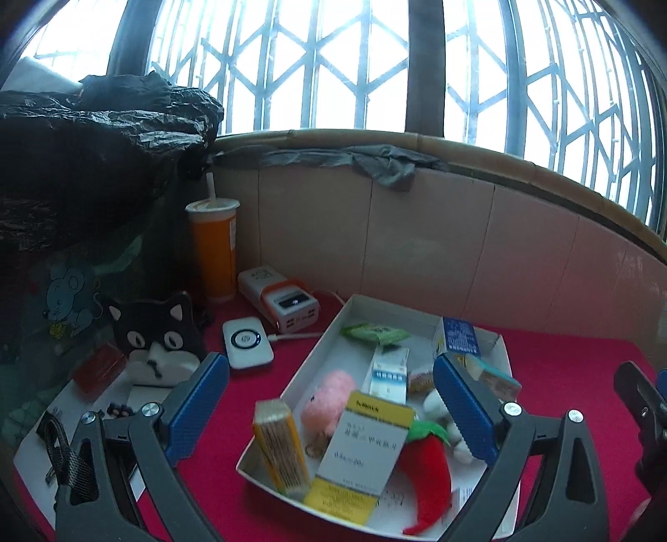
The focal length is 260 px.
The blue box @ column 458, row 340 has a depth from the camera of 29.9 centimeters.
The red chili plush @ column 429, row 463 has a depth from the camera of 16.7 centimeters.
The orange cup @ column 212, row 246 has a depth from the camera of 37.0 centimeters.
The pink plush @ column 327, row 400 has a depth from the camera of 21.0 centimeters.
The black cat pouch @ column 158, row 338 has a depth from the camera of 23.7 centimeters.
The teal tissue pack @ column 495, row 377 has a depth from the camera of 22.6 centimeters.
